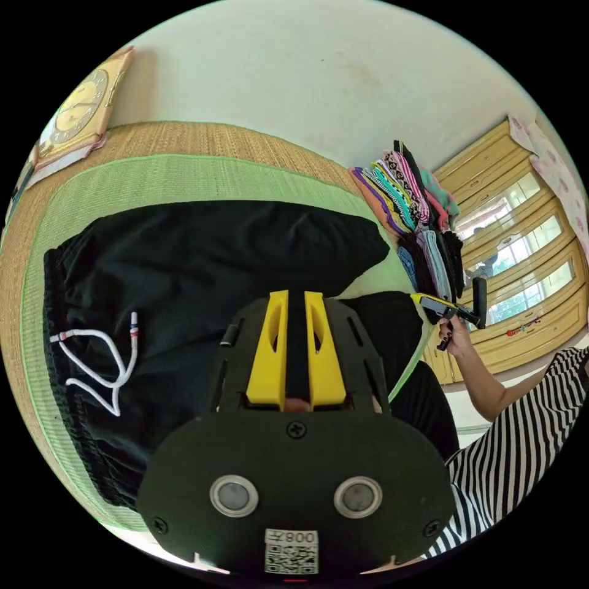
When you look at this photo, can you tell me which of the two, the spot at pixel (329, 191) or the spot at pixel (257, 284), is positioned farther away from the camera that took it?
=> spot at pixel (329, 191)
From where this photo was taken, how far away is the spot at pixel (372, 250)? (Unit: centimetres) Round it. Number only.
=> 56
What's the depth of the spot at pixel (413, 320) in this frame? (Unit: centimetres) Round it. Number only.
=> 54
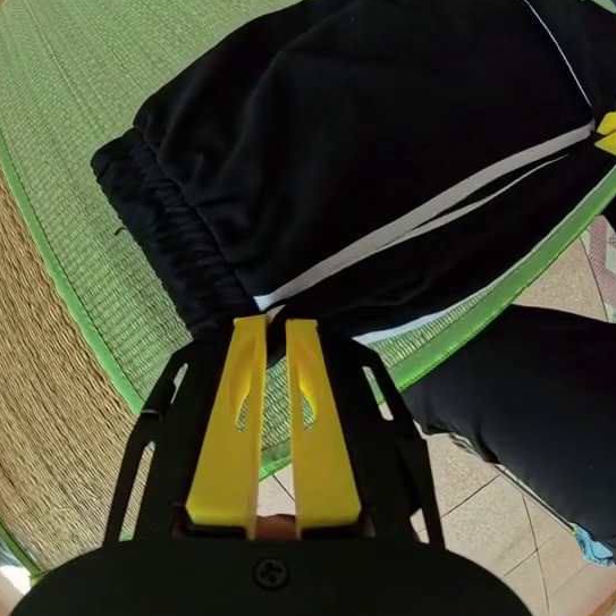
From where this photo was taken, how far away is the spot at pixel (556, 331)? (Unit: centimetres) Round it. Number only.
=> 23
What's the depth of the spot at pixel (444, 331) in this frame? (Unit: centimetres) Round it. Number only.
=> 25
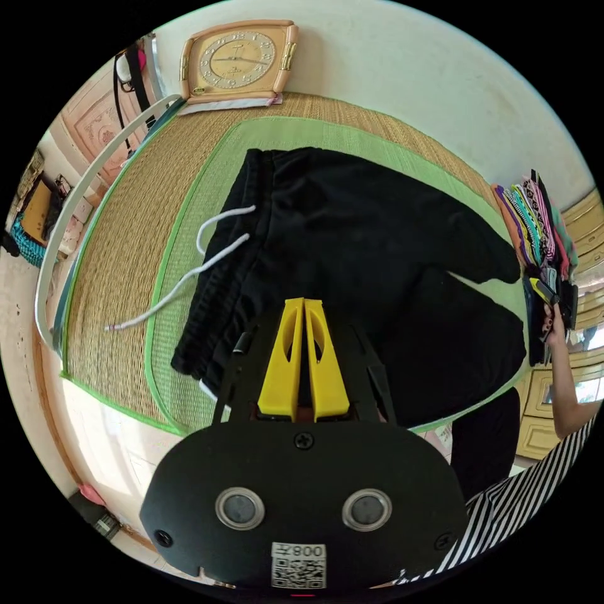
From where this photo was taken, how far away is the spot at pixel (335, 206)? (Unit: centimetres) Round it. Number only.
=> 26
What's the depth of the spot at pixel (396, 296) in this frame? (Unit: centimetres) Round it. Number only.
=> 25
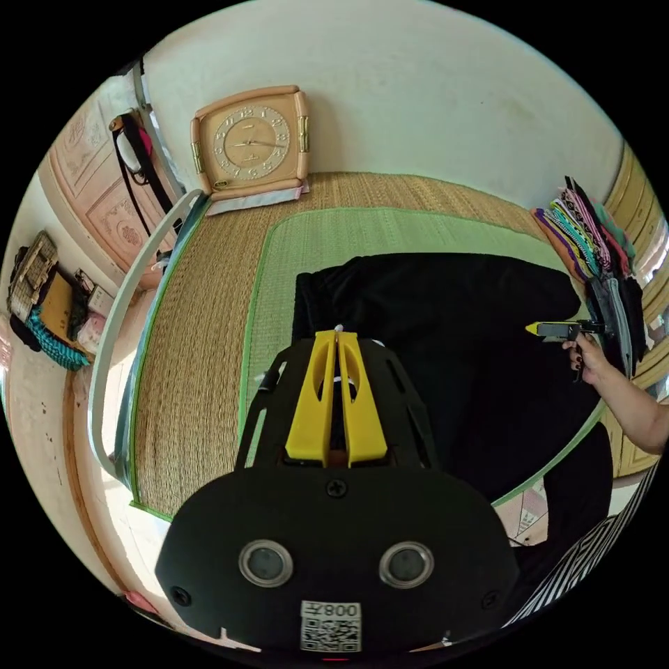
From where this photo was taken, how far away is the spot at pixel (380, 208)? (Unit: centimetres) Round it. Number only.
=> 49
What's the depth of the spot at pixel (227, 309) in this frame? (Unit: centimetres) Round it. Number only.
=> 36
